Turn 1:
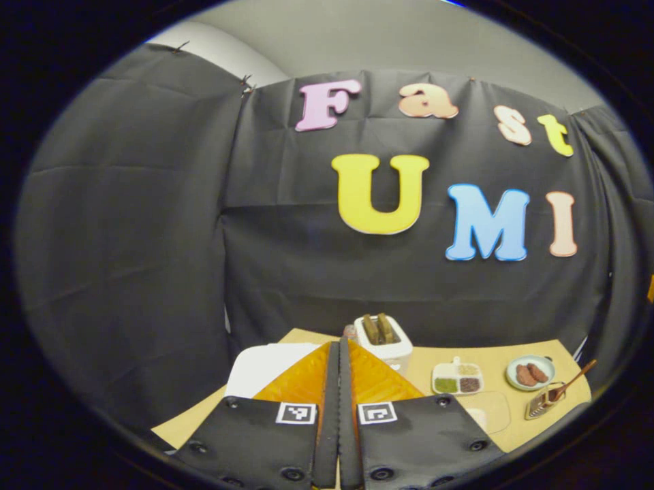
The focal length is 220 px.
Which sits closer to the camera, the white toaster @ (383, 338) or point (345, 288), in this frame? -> The white toaster @ (383, 338)
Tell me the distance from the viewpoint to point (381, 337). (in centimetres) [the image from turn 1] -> About 54.9 centimetres
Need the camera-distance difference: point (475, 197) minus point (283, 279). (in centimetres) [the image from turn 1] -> About -25.2 centimetres
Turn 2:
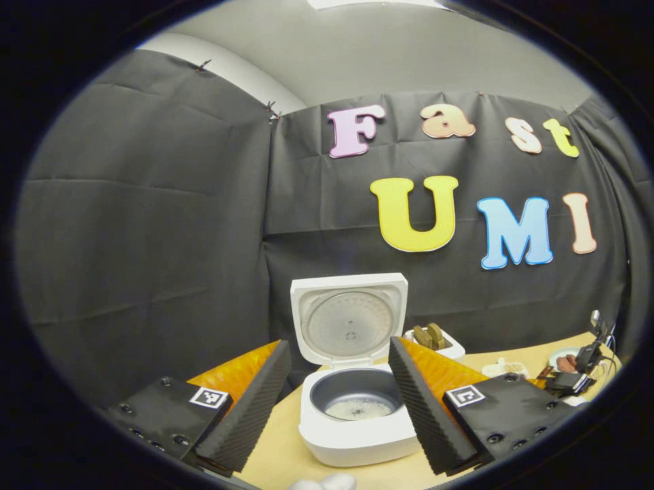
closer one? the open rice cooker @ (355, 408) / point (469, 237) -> The open rice cooker @ (355, 408)
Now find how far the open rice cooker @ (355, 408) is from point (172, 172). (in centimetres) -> About 100.3 centimetres
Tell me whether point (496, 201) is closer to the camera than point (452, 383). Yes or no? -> No
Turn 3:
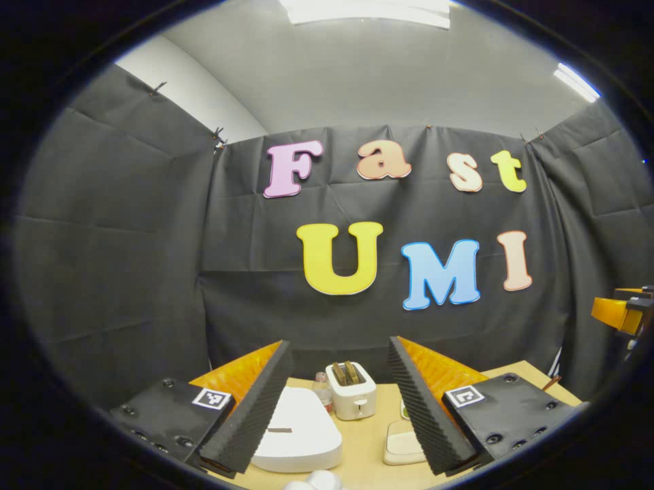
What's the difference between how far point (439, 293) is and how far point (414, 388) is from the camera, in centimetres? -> About 48.0 centimetres
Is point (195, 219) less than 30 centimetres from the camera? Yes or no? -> No
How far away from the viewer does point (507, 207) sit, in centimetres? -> About 51.8 centimetres
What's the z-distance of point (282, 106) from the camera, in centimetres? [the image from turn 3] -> About 183.0 centimetres
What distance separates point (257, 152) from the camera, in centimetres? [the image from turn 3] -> About 75.6 centimetres
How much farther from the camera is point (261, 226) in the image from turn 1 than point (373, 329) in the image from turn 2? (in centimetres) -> 43.0 centimetres
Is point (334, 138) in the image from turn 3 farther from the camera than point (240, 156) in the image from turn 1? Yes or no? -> No
